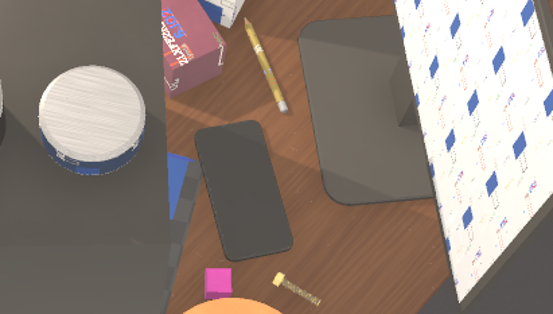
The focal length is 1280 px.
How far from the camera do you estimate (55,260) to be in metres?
1.029

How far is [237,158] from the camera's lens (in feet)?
4.418

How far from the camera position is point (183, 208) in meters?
1.324

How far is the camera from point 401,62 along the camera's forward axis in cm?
135.4

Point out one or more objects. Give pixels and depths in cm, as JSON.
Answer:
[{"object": "can", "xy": [92, 120], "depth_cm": 100.8}]

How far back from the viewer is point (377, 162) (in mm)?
1364

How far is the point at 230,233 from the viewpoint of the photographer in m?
1.310
